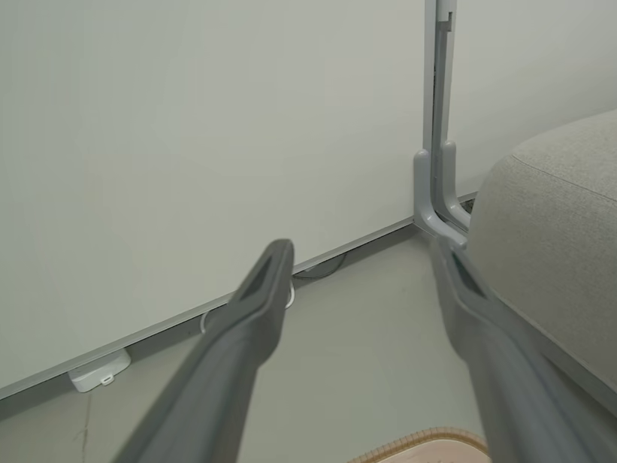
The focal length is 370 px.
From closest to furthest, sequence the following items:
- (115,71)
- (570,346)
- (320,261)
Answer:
(570,346) < (115,71) < (320,261)

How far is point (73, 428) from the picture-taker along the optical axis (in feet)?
2.114

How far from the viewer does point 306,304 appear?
78.0 cm

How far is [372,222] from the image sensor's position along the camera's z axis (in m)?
0.802

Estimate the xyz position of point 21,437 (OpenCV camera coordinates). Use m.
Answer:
(-0.457, 0.329, 0.648)

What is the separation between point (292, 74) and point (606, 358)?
592 mm

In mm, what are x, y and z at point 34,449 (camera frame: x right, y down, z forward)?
(-423, 338, 626)

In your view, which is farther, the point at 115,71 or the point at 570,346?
the point at 115,71

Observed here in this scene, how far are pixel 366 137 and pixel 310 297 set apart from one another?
0.356 meters

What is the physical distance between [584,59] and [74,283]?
47.42 inches

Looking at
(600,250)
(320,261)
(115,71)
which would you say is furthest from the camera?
(320,261)

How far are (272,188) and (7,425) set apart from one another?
1.936ft

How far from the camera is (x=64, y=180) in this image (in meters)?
0.544

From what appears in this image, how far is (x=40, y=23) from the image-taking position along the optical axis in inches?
17.92

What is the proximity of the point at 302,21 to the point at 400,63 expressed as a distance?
0.662ft

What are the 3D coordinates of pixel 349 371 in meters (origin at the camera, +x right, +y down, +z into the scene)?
(0.072, 0.241, 0.629)

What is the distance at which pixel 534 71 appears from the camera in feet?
2.538

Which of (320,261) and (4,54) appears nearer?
(4,54)

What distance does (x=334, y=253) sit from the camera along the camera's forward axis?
79.9cm

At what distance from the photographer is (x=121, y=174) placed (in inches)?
22.34

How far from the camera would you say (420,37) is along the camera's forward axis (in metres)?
0.637

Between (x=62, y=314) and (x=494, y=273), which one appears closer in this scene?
(x=494, y=273)

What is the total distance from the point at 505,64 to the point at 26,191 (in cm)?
88.5
